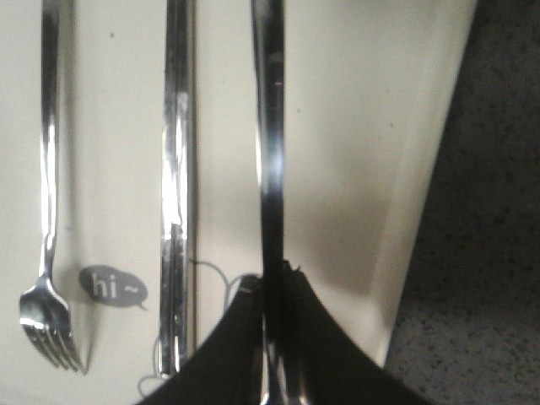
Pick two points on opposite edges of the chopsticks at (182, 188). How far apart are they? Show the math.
Physical size ≈ 1.3 cm
Edges: (162, 188), (194, 189)
Apparent size = √((194 − 162)² + (189 − 188)²) = 32 px
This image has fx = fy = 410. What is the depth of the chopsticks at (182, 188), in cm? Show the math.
Depth = focal length × physical size / apparent size = 410 × 1.3 / 32 = 16.7 cm
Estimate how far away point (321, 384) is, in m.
0.065
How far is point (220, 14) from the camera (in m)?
0.147
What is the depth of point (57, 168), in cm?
17.4
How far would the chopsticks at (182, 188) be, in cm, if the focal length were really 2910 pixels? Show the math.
Depth = focal length × physical size / apparent size = 2910 × 1.3 / 32 = 118.2 cm
